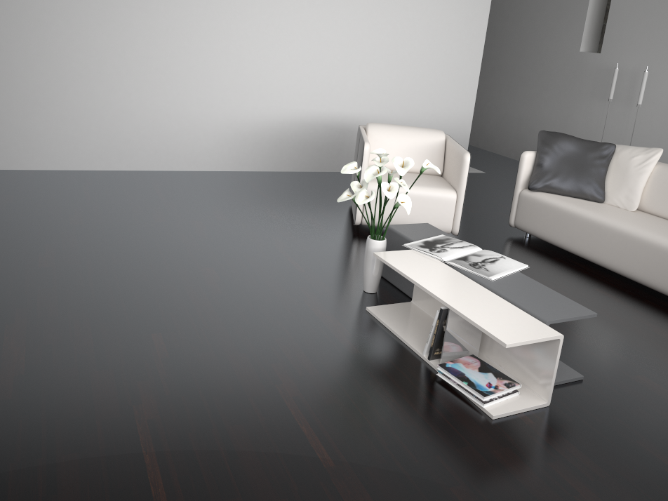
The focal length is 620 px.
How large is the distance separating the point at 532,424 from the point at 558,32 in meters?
6.28

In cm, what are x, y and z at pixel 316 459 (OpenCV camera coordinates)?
(-6, 68, 212)

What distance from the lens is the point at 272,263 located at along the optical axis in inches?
146

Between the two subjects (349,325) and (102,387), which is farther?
(349,325)

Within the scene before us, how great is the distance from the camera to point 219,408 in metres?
2.32

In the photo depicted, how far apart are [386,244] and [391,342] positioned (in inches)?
25.0

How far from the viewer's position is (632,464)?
229cm

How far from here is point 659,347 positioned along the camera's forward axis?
322 centimetres

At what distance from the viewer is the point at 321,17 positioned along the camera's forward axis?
18.6 feet

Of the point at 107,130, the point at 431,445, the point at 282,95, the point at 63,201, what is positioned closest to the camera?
the point at 431,445

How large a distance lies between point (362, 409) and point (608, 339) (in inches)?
60.7

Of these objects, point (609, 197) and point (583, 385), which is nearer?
point (583, 385)

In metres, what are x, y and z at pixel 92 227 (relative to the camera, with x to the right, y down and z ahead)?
(-1.54, -0.15, 3.95)

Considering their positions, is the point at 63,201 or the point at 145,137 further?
the point at 145,137

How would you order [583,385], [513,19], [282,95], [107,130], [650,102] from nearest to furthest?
[583,385]
[107,130]
[282,95]
[650,102]
[513,19]

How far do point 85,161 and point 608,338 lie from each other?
4247 millimetres

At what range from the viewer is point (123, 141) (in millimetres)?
5332

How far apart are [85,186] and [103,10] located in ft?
4.85

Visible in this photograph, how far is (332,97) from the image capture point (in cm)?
601

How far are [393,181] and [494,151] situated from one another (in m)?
4.65

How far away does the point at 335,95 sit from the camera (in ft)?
19.7

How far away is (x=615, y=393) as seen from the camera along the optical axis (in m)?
2.74

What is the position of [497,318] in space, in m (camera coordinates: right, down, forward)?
(0.66, 0.27, 2.55)
